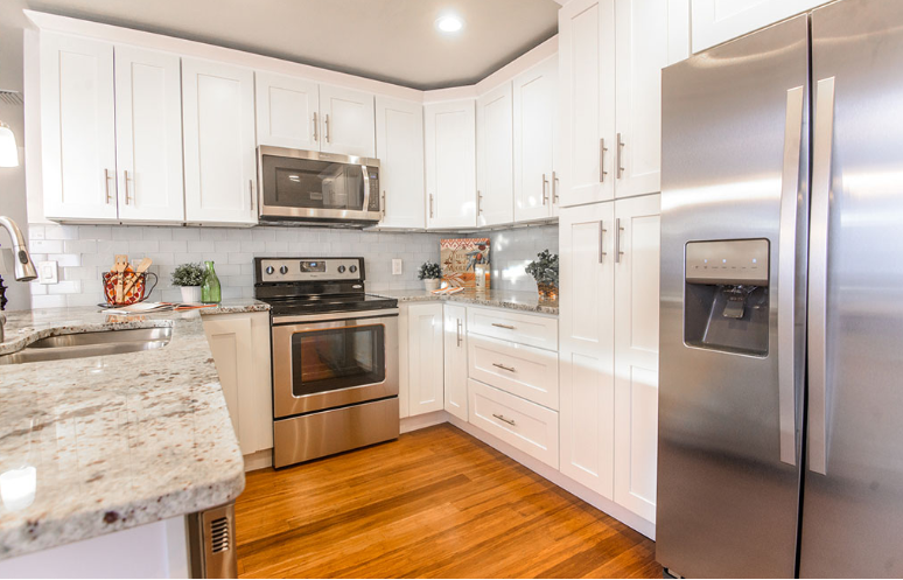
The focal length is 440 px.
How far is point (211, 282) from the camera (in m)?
2.582
